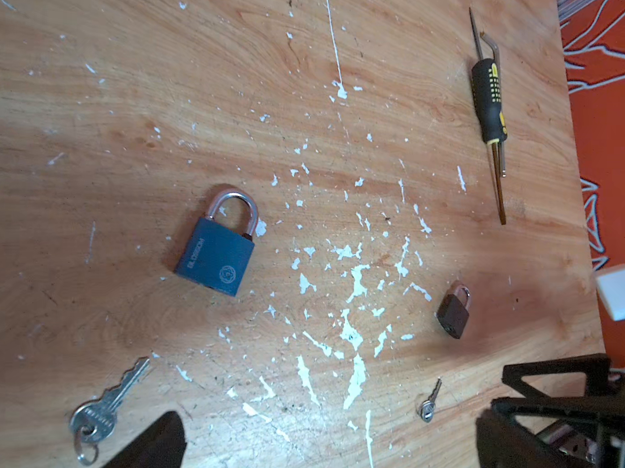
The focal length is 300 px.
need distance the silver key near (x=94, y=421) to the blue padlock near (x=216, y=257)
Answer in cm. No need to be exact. 10
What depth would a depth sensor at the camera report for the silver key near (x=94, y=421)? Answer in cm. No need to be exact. 15
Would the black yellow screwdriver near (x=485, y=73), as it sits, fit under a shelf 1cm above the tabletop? Nope
